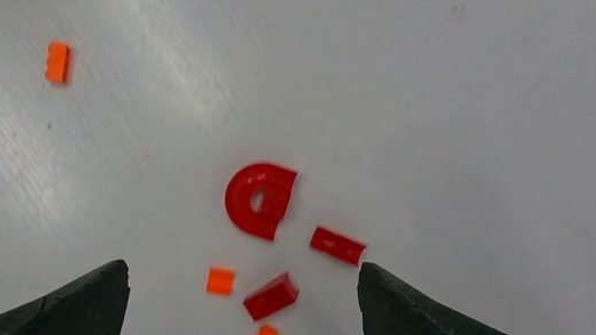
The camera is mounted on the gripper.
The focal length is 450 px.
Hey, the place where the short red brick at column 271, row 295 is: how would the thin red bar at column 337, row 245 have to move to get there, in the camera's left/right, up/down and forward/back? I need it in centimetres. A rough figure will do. 4 cm to the left; 3 cm down; 0 cm back
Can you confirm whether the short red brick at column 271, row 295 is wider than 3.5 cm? Nope
